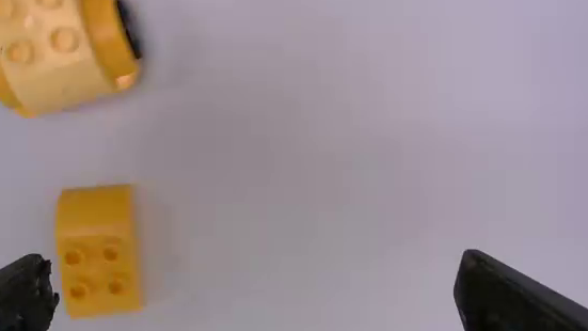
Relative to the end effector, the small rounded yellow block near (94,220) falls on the left.
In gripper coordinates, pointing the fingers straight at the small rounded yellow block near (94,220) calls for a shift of 64 mm to the left and 36 mm down.
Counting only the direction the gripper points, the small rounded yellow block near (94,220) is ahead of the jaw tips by 63 mm.
